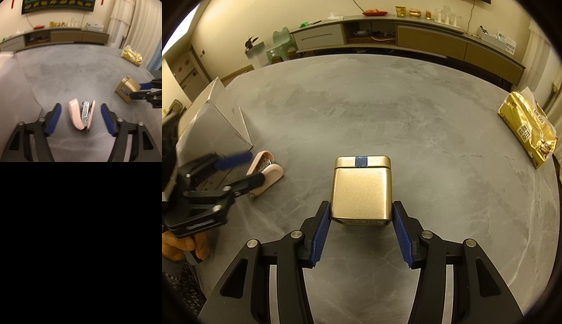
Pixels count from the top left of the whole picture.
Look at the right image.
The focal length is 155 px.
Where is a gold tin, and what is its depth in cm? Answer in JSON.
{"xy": [362, 189], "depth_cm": 11.5}
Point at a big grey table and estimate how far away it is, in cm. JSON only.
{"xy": [387, 105], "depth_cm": 22.1}
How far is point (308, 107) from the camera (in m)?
0.246
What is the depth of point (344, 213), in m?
0.109
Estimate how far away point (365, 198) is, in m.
0.112
